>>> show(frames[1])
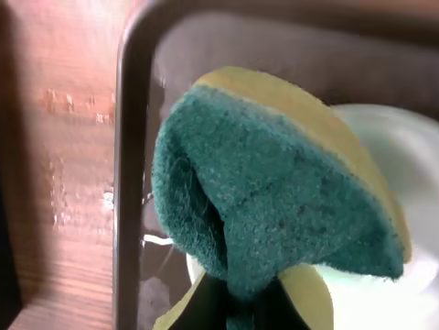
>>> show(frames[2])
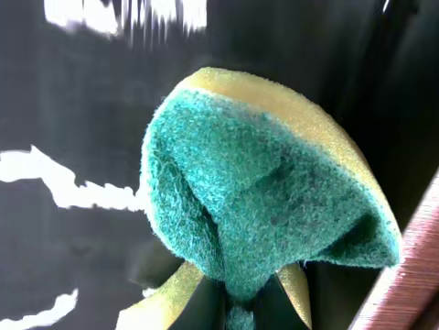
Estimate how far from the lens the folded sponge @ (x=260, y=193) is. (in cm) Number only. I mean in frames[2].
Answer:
7.1
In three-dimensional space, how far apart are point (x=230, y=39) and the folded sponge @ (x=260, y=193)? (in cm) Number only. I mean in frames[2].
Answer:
5.1
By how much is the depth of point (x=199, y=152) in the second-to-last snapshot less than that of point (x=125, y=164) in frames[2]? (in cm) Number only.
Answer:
4.2
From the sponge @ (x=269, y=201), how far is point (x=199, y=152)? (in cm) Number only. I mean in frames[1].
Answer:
2.0
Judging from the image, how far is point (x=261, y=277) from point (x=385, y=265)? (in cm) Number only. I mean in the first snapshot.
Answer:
3.2
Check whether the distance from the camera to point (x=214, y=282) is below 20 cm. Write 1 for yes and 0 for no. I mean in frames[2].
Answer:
1
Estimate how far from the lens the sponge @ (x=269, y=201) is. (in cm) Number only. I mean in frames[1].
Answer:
6.9
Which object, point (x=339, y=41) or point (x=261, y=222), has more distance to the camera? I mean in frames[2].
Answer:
point (x=339, y=41)
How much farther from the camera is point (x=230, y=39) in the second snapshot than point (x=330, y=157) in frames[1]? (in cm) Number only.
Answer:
2.8
